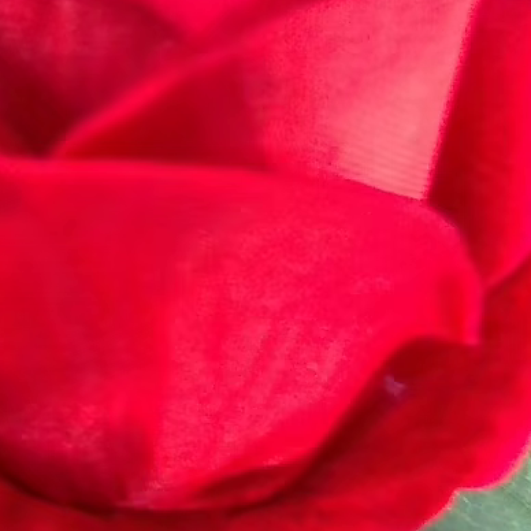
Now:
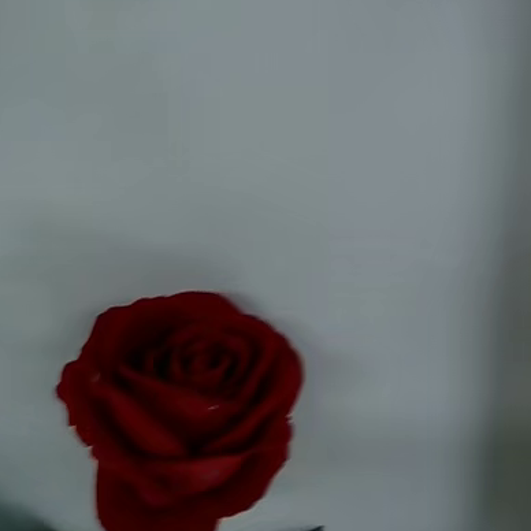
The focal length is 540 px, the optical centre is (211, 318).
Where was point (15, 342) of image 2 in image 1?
out of view
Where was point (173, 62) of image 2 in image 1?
out of view
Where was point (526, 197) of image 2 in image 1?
out of view
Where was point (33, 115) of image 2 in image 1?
out of view
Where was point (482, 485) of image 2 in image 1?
out of view
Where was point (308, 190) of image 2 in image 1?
out of view
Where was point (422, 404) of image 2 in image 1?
out of view
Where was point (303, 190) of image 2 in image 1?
out of view
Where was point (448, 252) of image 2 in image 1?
out of view
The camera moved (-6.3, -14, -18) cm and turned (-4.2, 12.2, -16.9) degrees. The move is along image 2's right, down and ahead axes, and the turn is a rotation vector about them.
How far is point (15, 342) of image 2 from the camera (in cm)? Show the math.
Match in image 1: out of view, so can't triangulate
Depth by eye ≈ 22.7 cm
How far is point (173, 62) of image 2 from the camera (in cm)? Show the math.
Match in image 1: out of view, so can't triangulate
Depth by eye ≈ 17.9 cm
